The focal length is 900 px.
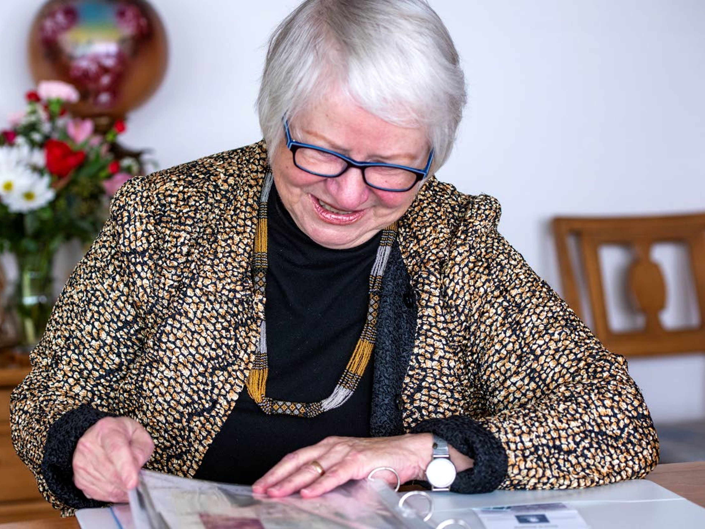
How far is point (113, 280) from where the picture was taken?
1.22 meters

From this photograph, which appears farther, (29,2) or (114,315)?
(29,2)

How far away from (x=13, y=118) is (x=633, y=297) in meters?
1.68

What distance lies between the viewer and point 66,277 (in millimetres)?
2188

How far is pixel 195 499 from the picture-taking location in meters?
0.88

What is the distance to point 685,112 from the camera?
2.66 metres

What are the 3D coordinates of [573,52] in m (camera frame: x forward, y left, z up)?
(2.57, -0.63, 0.60)

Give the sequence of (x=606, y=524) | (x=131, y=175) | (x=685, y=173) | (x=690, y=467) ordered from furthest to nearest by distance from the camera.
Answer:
(x=685, y=173) → (x=131, y=175) → (x=690, y=467) → (x=606, y=524)

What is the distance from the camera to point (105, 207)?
211 cm

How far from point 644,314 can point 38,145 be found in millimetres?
1658

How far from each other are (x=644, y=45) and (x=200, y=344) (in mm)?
1908

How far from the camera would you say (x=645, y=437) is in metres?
1.10

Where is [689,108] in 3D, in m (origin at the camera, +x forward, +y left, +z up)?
(2.67, -1.00, 0.46)

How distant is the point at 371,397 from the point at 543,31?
1635 mm

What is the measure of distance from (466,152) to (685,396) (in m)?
1.02

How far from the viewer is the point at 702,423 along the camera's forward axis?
224 centimetres

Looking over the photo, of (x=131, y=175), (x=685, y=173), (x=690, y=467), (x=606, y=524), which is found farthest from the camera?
(x=685, y=173)

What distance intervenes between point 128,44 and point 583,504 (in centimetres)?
154

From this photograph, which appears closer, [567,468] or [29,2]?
[567,468]

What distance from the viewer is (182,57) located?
91.7 inches

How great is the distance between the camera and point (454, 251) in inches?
50.8

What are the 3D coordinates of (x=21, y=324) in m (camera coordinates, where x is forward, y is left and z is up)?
(2.04, 0.75, -0.14)
